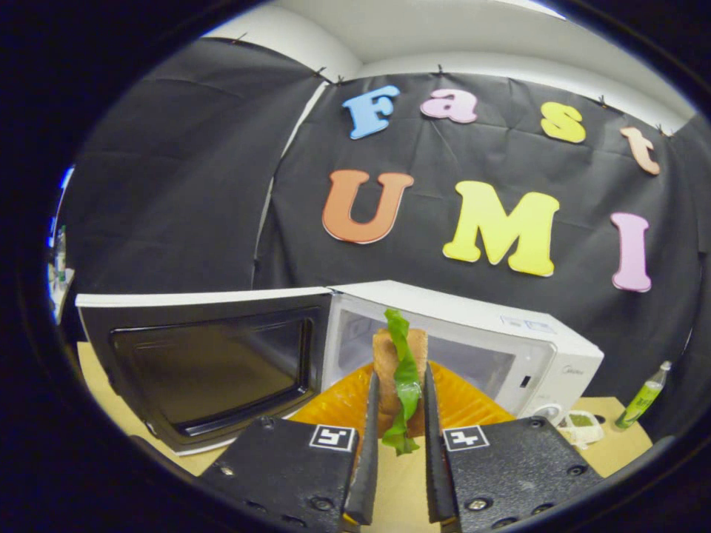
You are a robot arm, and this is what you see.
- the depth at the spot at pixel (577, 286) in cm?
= 45.1
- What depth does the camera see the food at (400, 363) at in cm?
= 11.4
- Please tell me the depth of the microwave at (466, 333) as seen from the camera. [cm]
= 26.1
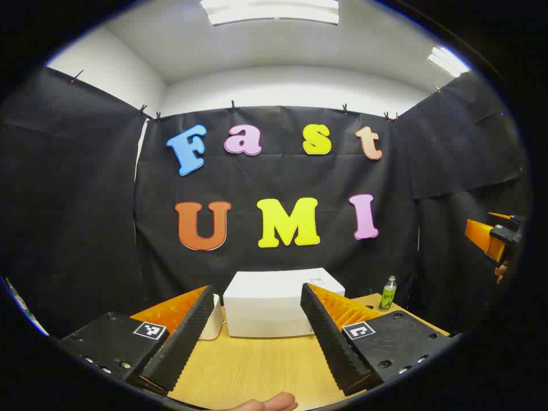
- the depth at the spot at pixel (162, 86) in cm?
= 142.0
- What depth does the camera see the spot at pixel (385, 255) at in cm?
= 92.5
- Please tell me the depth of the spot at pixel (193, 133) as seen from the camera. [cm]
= 96.4
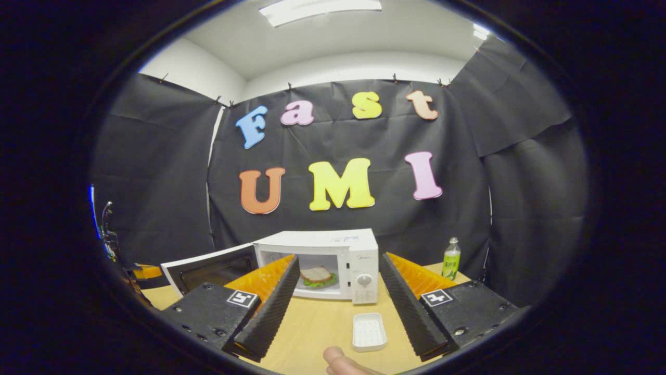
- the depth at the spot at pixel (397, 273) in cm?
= 10.6
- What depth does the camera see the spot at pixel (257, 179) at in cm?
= 91.7
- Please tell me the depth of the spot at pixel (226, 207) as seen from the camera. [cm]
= 86.5
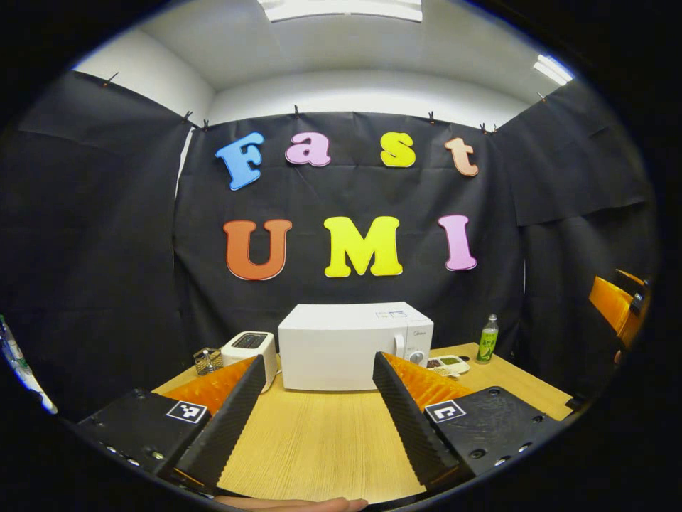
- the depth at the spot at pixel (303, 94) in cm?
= 106.4
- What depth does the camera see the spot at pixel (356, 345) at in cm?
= 51.8
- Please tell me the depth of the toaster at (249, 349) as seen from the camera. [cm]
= 51.4
